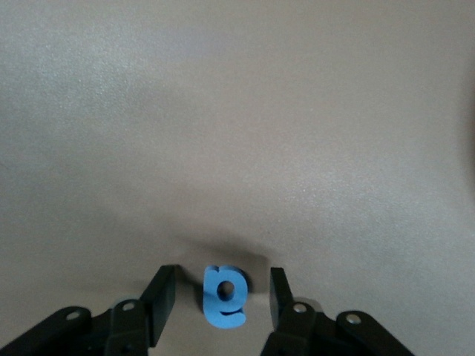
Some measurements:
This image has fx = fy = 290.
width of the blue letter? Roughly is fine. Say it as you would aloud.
two centimetres

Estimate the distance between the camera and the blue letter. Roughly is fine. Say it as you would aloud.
sixteen centimetres

